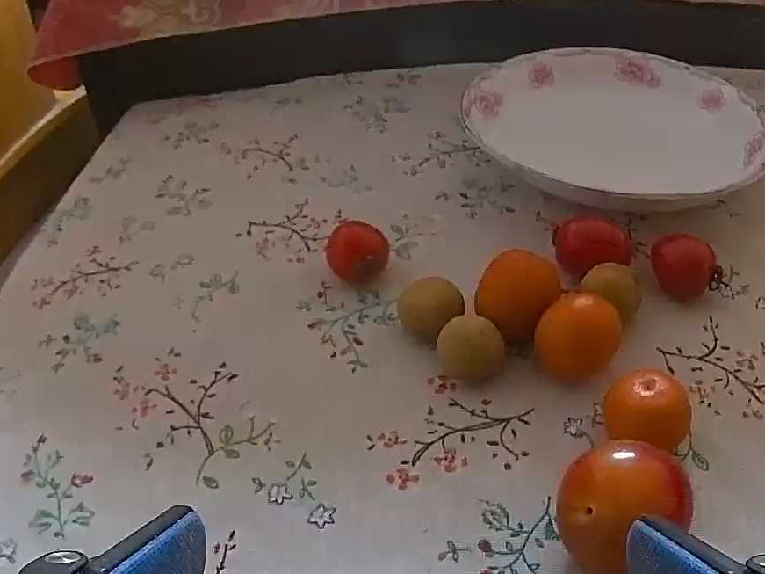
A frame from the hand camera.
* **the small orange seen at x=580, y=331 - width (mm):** 36
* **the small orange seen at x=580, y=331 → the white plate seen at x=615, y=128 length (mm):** 198
